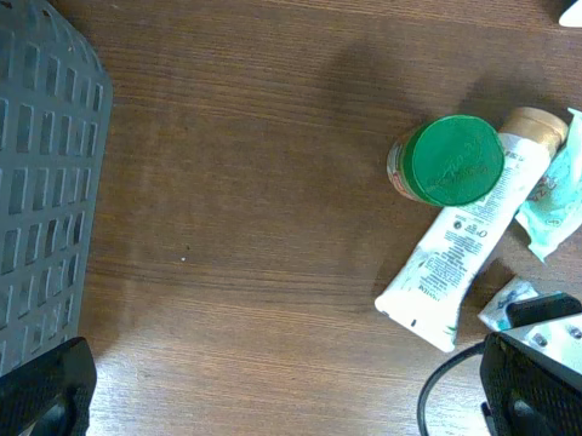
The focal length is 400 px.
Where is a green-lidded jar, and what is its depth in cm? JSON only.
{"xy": [444, 159], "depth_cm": 27.7}
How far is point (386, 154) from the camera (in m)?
0.360
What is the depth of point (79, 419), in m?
0.089
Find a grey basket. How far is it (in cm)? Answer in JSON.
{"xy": [7, 85], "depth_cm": 20.3}
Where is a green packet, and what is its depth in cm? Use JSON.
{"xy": [563, 199], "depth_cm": 31.9}
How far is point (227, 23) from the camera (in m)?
0.351
